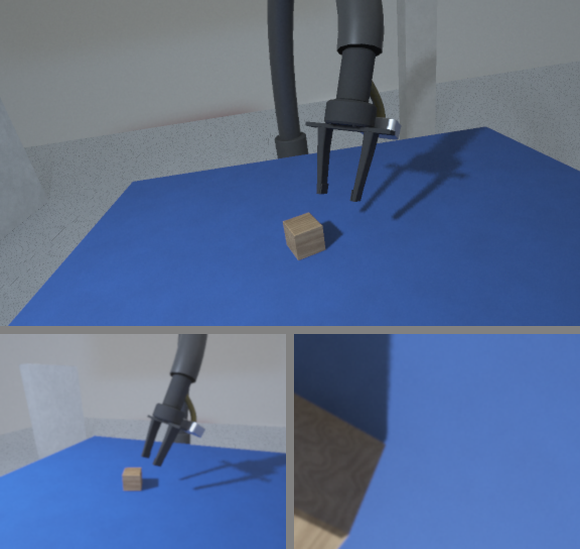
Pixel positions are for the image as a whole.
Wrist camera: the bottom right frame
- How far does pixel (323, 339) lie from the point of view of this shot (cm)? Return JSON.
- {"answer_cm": 16.2}
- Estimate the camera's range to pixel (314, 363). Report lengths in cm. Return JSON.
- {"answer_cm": 16.8}
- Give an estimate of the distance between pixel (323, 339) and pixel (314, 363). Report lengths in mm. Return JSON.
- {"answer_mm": 9}
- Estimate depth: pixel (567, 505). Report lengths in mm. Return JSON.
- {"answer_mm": 186}
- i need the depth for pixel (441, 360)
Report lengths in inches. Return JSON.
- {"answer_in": 6.3}
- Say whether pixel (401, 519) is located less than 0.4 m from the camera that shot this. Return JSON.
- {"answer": true}
